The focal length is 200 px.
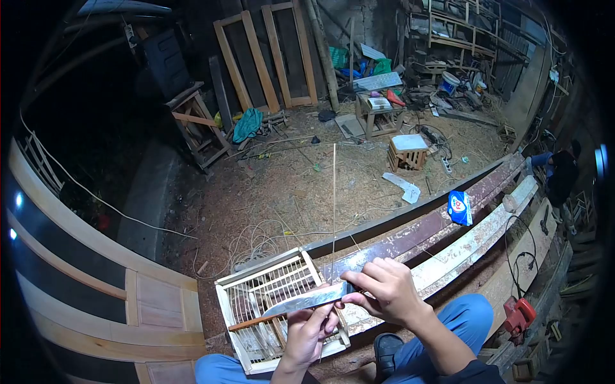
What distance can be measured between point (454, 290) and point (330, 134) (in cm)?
176.1

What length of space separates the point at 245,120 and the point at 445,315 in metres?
2.243

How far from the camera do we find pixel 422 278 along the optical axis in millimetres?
600

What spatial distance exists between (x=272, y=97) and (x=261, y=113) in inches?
13.51

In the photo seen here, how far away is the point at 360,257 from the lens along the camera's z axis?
69.2cm

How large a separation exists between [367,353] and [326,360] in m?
0.223

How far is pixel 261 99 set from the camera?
2.192 meters

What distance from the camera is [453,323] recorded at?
242mm

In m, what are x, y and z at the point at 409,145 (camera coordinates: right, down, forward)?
(0.766, -0.378, 1.320)

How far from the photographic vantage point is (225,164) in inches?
76.22

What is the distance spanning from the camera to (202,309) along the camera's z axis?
43.67 inches

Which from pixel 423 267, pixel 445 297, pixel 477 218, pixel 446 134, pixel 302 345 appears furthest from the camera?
pixel 446 134

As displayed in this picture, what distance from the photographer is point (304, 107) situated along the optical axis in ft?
7.369

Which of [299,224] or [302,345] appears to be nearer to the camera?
[302,345]

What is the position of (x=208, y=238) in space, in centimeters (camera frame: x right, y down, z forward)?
(-82.4, 35.9, 145.2)

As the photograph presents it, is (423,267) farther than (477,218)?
No

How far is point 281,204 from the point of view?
5.072 feet

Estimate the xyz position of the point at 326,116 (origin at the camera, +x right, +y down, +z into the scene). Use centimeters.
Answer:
(20.5, -88.1, 208.2)

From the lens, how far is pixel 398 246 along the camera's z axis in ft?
2.239

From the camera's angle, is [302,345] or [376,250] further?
[376,250]

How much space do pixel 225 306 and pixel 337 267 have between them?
44.0cm

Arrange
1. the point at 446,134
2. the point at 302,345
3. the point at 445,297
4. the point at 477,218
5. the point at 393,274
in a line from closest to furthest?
the point at 302,345 < the point at 393,274 < the point at 445,297 < the point at 477,218 < the point at 446,134

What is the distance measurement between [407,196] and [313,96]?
1.653 metres
